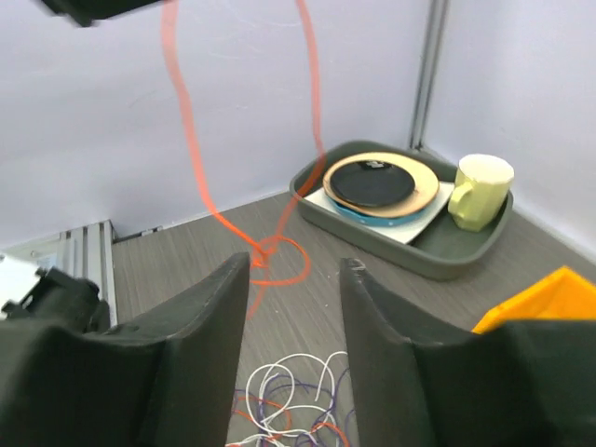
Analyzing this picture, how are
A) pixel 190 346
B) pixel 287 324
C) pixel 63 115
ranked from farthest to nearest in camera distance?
1. pixel 63 115
2. pixel 287 324
3. pixel 190 346

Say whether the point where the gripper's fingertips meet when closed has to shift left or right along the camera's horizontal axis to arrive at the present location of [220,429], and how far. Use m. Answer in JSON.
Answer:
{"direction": "left", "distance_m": 0.019}

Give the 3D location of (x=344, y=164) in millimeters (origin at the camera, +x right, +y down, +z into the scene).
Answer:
(86, -113, 703)

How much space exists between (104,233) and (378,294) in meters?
0.70

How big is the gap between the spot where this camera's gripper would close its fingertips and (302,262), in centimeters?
45.6

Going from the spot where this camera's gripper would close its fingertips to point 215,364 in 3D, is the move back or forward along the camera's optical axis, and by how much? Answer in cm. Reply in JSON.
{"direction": "back", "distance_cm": 5.4}

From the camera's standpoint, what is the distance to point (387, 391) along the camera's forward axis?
0.239ft

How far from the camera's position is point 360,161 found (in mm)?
705

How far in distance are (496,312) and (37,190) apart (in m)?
0.73

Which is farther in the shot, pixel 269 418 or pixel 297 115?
pixel 297 115

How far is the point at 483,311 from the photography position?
51.1 cm

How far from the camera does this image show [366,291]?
102 millimetres

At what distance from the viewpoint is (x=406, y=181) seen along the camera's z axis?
2.118 feet

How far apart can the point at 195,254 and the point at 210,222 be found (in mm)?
87

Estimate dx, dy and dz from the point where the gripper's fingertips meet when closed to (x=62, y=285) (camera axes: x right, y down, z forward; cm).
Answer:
(-26.0, 5.1, 25.2)

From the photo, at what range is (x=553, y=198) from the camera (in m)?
0.64

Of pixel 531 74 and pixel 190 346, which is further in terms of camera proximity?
pixel 531 74

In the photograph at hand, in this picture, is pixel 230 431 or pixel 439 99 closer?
pixel 230 431

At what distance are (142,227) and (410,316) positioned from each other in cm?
75.3

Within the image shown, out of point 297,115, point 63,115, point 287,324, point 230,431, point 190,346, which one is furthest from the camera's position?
point 297,115

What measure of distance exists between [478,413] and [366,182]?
0.62m

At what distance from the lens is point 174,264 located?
618 mm

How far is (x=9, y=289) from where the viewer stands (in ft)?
1.21

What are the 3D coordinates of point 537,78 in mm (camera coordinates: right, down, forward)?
(397, -241, 601)

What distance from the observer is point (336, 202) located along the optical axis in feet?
2.08

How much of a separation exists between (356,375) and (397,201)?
1.710ft

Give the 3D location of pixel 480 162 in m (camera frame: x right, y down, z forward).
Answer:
(0.297, -0.100, 0.596)
